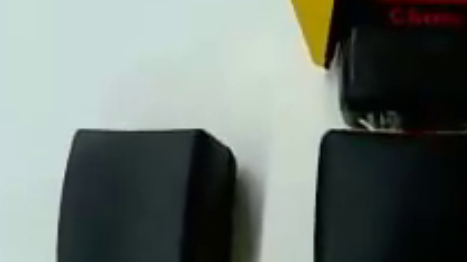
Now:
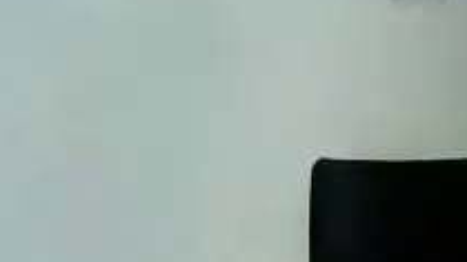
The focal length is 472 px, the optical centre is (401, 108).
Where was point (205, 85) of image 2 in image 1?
[59, 73]
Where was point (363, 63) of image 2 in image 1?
[168, 57]
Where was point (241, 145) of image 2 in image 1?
[70, 120]
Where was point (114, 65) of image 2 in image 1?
[8, 56]
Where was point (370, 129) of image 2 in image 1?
[159, 112]
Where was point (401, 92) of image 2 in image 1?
[190, 81]
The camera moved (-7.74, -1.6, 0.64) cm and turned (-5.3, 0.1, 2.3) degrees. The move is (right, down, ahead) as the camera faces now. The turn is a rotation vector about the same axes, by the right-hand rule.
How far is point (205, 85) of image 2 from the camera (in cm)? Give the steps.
Match in image 1: (59, 73)
Lens distortion: too large to triangulate
Depth ≈ 15.0 cm
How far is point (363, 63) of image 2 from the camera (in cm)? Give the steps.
Match in image 1: (168, 57)
Lens distortion: too large to triangulate
Depth ≈ 15.4 cm
